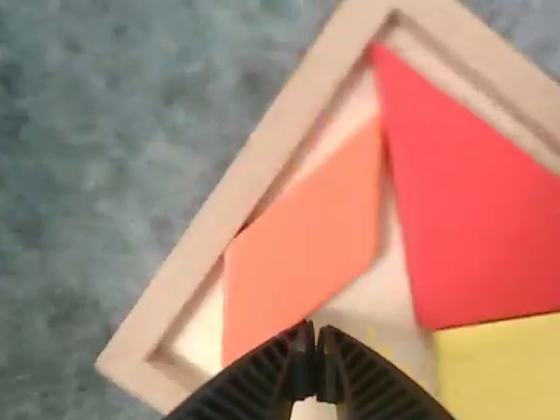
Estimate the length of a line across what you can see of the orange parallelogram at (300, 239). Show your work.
Actual span: about 2.8 cm
Endpoints: (269, 204), (342, 286)
Span in pixels = sqrt((342 - 269)^2 + (286 - 204)^2) = 110 px
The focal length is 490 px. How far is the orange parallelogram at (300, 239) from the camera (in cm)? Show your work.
Depth = focal length * actual span / span in pixels = 490 * 2.8 / 110 = 12.5 cm
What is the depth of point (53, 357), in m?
0.130
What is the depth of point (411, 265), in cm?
12.3
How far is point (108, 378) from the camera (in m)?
0.129
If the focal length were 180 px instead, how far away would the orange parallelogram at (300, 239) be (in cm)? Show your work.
Depth = focal length * actual span / span in pixels = 180 * 2.8 / 110 = 4.6 cm
